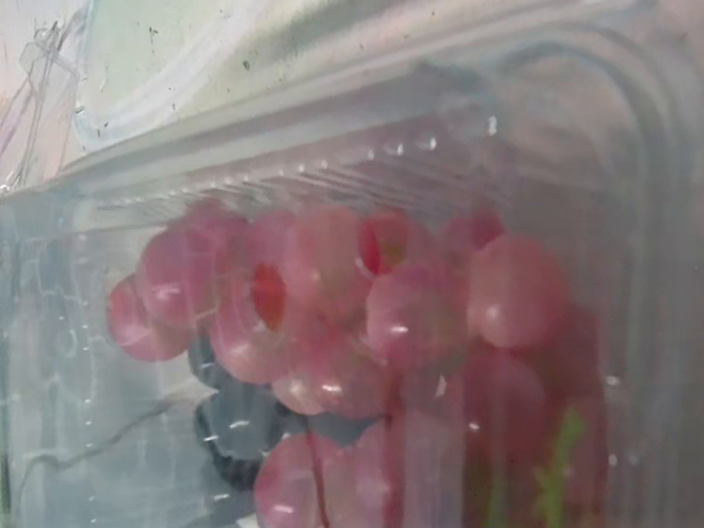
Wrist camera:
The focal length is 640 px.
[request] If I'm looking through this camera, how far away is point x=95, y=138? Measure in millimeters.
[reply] I'd estimate 314 mm.
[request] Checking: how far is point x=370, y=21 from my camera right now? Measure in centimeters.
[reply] 17.9 cm from the camera.
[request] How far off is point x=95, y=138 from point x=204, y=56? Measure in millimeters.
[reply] Looks like 98 mm.
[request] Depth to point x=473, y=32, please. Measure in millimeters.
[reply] About 152 mm from the camera.
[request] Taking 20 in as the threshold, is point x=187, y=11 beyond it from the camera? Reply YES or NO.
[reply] NO
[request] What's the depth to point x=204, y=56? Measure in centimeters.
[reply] Maybe 24.2 cm.
